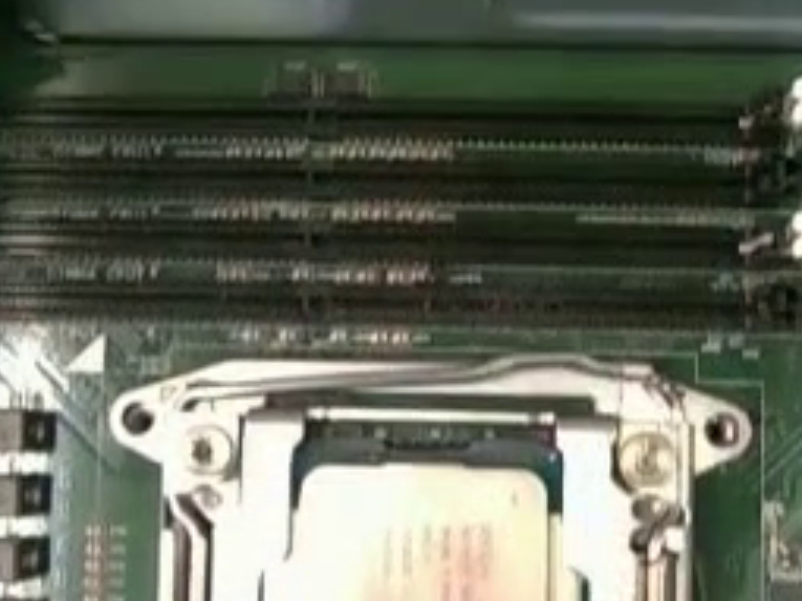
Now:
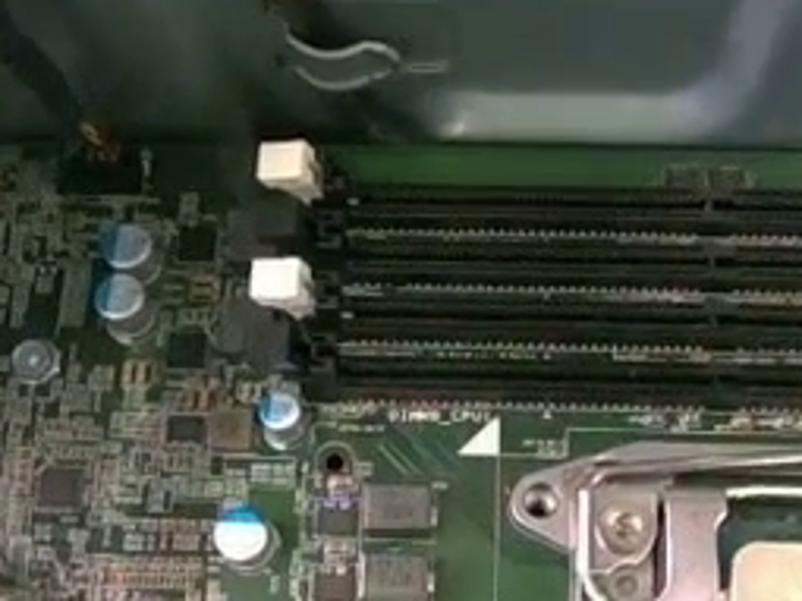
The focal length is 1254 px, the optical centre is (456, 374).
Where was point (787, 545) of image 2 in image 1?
[357, 468]
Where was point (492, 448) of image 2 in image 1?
[97, 365]
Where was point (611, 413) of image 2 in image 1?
[212, 330]
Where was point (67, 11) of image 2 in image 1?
out of view
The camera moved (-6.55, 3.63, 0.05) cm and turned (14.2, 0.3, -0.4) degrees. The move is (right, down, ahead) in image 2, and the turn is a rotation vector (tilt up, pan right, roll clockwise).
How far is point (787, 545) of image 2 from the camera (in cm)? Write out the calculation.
Match in image 1: (357, 468)
Lens distortion: small
Corrected for the turn = (357, 468) rotated by (-14.2, -0.3, 0.4) degrees = (343, 793)
Disparity in x = 343 − 787 = -444 px
Pixels from centre = 343 − 456 = -113 px
Depth = (focal length × move right − pixels from centre × move ahead) ÷ disparity = (1254 × (-6.55) − (-113) × 0.05) ÷ (-444) = (-8213.7 − (-5.65)) ÷ (-444) = -8208.05 ÷ (-444) = 18.5 cm
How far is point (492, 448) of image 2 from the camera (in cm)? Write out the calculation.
Match in image 1: (97, 365)
Lens distortion: small
Corrected for the turn = (97, 365) rotated by (-14.2, -0.3, 0.4) degrees = (78, 679)
Disparity in x = 78 − 492 = -414 px
Pixels from centre = 78 − 456 = -378 px
Depth = (focal length × move right − pixels from centre × move ahead) ÷ disparity = (1254 × (-6.55) − (-378) × 0.05) ÷ (-414) = (-8213.7 − (-18.9)) ÷ (-414) = -8194.8 ÷ (-414) = 19.8 cm
